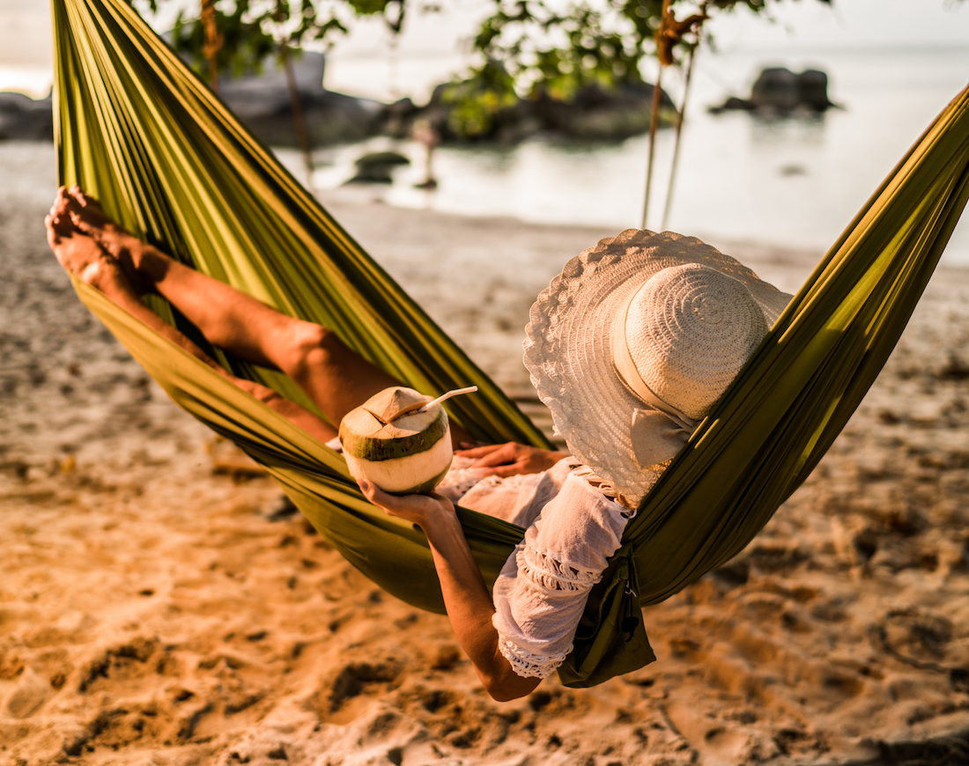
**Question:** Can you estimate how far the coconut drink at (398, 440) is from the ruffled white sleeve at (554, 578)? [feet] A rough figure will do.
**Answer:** approx. 1 foot

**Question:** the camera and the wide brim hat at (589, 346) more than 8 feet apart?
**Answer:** no

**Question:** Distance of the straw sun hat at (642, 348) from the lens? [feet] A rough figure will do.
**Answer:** approx. 4 feet

